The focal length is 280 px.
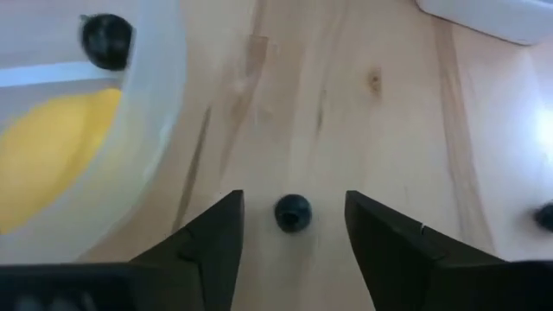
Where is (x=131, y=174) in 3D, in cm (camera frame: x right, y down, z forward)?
(-4.3, 0.6, 8.5)

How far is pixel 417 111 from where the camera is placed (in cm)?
14.6

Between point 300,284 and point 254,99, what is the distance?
89 mm

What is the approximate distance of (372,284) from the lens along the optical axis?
0.282 ft

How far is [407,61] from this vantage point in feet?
0.523

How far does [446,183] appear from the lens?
0.426 feet

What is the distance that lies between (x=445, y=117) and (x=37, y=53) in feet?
0.711

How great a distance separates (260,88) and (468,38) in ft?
0.434

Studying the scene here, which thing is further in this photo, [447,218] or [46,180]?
[447,218]

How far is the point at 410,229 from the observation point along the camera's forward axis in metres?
0.075

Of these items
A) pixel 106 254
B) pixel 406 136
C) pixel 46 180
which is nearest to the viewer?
pixel 46 180

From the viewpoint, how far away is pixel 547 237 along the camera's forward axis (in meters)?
0.121

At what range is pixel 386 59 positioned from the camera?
160 mm

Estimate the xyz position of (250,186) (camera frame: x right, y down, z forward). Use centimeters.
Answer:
(-1.1, 1.4, 12.7)

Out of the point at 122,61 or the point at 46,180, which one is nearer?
the point at 46,180

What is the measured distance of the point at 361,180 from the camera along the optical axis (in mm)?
129

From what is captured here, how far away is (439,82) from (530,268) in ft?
0.452

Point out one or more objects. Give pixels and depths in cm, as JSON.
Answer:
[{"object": "berry", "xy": [294, 212], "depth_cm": 11.8}]
